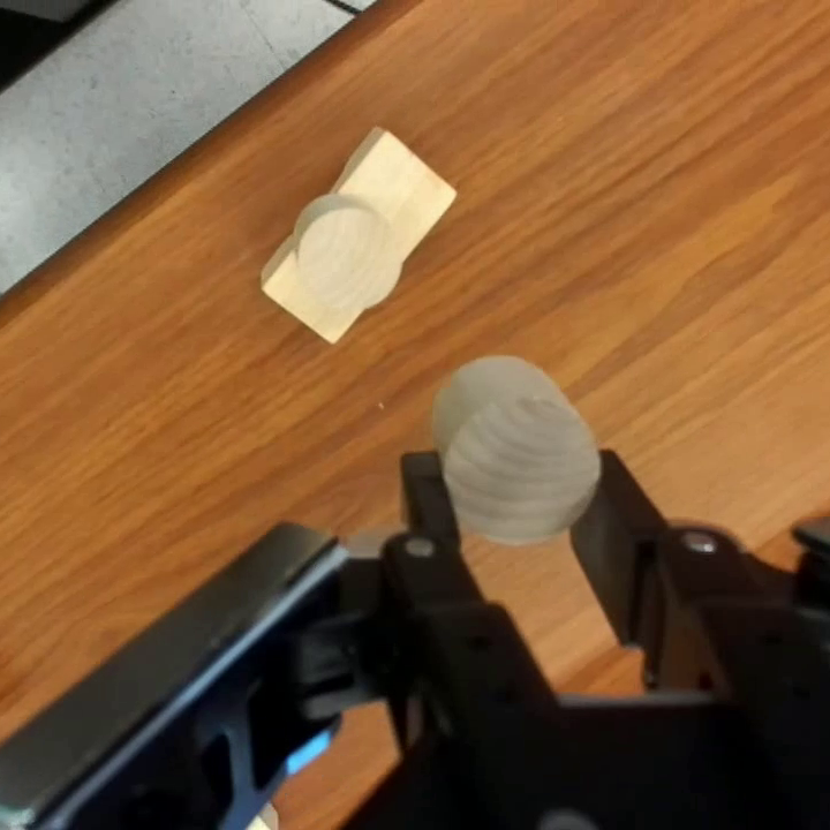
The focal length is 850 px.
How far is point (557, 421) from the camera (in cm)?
15.7
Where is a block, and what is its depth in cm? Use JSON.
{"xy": [327, 278], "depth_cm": 22.9}
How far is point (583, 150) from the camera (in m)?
0.280
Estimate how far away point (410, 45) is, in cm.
26.2
